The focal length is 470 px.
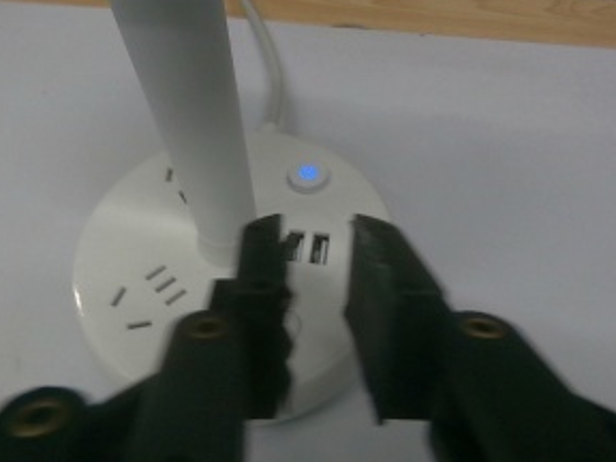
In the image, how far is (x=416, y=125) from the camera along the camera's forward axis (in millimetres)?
243

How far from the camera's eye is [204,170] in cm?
12.5

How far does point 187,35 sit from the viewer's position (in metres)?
0.093

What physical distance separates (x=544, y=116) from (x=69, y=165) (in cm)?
24.4

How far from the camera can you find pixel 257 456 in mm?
149

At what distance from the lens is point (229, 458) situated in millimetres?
49

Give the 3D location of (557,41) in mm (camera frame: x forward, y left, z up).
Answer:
(306, -157, 120)

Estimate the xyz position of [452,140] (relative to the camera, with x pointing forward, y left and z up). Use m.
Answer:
(0.237, -0.071, 0.045)

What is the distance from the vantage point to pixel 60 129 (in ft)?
0.799

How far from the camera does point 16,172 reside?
0.739 ft

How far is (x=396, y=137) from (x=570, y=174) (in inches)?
3.15

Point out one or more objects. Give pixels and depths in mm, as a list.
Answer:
- stem [187, 114]: 109 mm

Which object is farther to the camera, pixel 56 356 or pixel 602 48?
pixel 602 48

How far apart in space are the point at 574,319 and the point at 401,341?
13.3 centimetres

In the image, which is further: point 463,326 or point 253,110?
point 253,110

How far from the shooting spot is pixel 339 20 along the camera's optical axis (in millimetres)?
319

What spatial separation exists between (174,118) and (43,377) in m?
0.117

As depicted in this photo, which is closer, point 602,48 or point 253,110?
point 253,110
